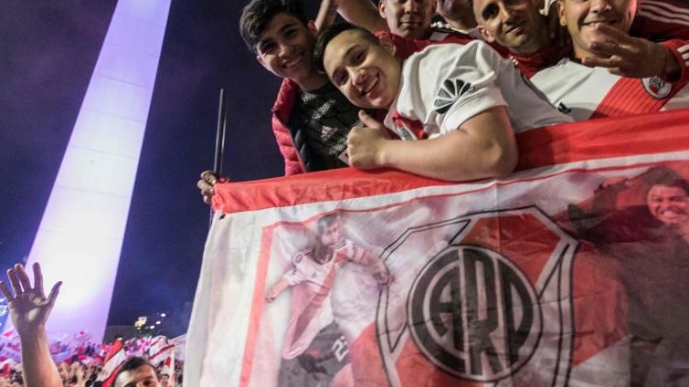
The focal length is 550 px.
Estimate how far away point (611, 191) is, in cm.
126.3
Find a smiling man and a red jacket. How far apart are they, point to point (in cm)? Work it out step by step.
Smiling man: pixel (431, 104), depth ≈ 144.5 cm
Red jacket: pixel (682, 38), depth ≈ 165.2 cm
Difference in the image plane ≈ 80.8 cm
Depth difference = 165.2 - 144.5 = 20.7 cm
Distance = √(difference in the image plane² + depth difference²) = √(80.8² + 20.7²) = 83.4 cm
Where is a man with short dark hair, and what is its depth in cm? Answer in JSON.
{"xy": [648, 24], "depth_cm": 169.8}
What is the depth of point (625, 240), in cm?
120.0
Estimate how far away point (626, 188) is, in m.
1.257
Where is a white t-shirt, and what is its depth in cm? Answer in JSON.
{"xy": [633, 91], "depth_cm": 159.0}
